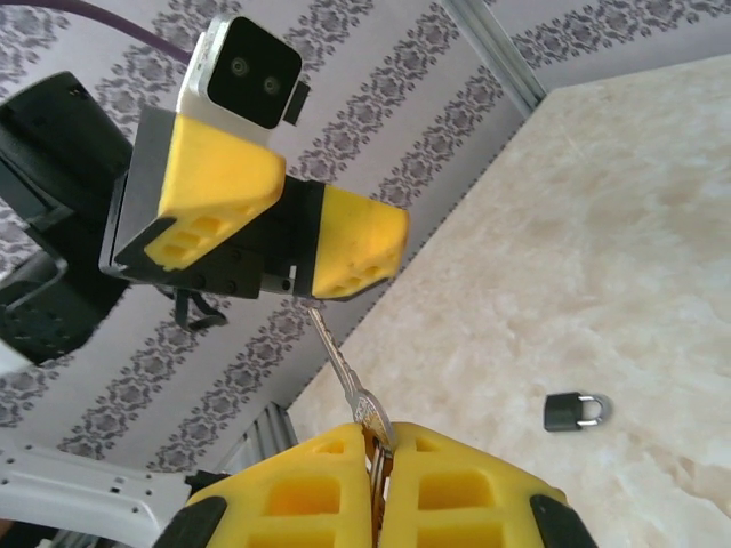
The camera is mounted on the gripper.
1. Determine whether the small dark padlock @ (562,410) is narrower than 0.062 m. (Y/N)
Y.
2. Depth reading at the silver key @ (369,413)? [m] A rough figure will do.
Around 0.09 m.
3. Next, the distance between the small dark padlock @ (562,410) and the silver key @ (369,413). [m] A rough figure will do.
Around 0.34 m.
